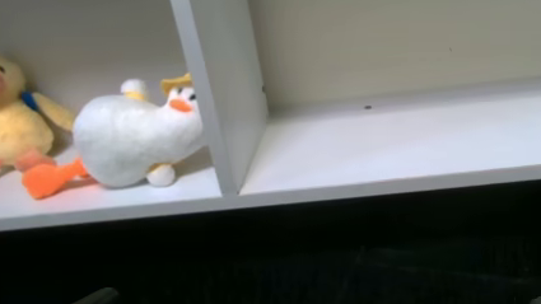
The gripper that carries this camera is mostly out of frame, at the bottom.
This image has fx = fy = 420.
Distance the end effector must still advance to draw even with the white duck plush at pixel <136, 136>? Answer in a sentence.
The white duck plush at pixel <136, 136> is 22.6 centimetres ahead.
How far away from the fingertips is the yellow duck plush at pixel <9, 127>? Tell me briefly.
43.1 centimetres in a straight line.
How much lateral travel brings the tool tip in line with the white duck plush at pixel <136, 136>? Tell me briefly.
Around 15.3 centimetres to the left.
